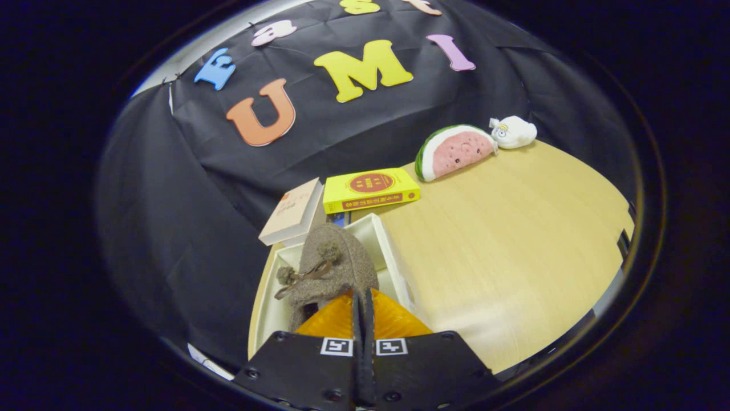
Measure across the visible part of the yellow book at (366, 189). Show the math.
Real size: about 27.2 cm
Endpoints: (322, 196), (415, 182)
Size in pixels = sqrt((415 - 322)^2 + (196 - 182)^2) = 94 px
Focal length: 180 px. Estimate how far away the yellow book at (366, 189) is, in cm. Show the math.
Depth = focal length * real size / size in pixels = 180 * 27.2 / 94 = 52.1 cm
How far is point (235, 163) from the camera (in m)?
0.704
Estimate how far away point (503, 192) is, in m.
0.394
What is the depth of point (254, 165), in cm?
73.1
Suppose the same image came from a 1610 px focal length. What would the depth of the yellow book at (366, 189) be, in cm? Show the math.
Depth = focal length * real size / size in pixels = 1610 * 27.2 / 94 = 465.9 cm
